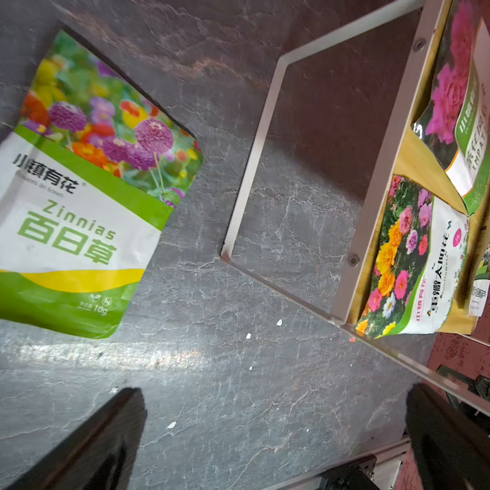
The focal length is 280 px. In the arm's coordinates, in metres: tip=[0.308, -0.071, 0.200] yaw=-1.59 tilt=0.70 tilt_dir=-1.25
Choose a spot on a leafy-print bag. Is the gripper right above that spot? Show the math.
Leafy-print bag: at (38, 254)
Spot straight below the gripper: (140, 262)
Gap right in the picture: about -0.064 m
Gap up in the picture: about 0.020 m
Picture right, in the arm's axes = (cos(yaw), sin(yaw)) = (cos(-1.59), sin(-1.59)) = (-0.019, -1.000)
Picture up, in the arm's axes = (-sin(yaw), cos(yaw)) = (1.000, -0.019)
Move = gap right * picture right + gap up * picture up = -0.064 * (-0.019, -1.000) + 0.020 * (1.000, -0.019) = (0.021, 0.064) m
Goal = tip + move = (0.308, -0.071) + (0.021, 0.064) = (0.329, -0.007) m
Distance to move = sqrt(0.021^2 + 0.064^2) = 0.067 m
Lined up (within 0.02 m)? 0.067 >= 0.02, so no
